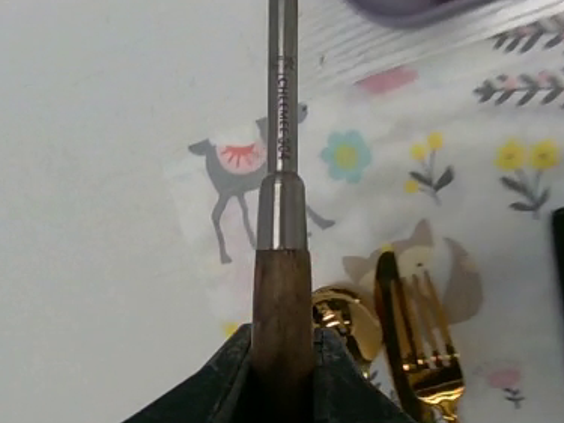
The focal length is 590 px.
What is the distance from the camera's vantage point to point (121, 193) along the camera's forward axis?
35.5 cm

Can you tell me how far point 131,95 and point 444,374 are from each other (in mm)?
227

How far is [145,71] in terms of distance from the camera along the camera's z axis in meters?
0.34

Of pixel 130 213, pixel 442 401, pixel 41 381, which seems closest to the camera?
pixel 442 401

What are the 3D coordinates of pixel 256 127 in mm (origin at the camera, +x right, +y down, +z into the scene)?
(-13, -43, 317)

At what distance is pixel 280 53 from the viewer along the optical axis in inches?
4.73

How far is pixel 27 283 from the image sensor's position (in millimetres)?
395

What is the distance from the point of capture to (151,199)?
349 millimetres

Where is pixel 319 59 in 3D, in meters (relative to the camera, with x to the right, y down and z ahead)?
(0.019, -0.074, 0.299)

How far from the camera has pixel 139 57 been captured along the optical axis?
335 mm

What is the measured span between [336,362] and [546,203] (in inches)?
7.73

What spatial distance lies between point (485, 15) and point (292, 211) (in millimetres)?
200

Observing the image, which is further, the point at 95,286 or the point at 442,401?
the point at 95,286

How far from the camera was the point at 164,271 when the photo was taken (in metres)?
0.35

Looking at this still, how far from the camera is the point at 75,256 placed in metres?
0.38

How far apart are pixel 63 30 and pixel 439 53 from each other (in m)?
0.21

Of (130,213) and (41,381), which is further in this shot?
(41,381)

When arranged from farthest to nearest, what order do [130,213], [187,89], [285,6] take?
[130,213] > [187,89] > [285,6]

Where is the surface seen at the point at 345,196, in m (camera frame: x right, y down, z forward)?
(0.033, -0.007, 0.305)

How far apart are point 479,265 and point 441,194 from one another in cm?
4.0

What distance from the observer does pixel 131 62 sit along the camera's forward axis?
0.34 metres

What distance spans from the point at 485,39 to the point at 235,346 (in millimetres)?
207

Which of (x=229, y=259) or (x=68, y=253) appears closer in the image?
(x=229, y=259)
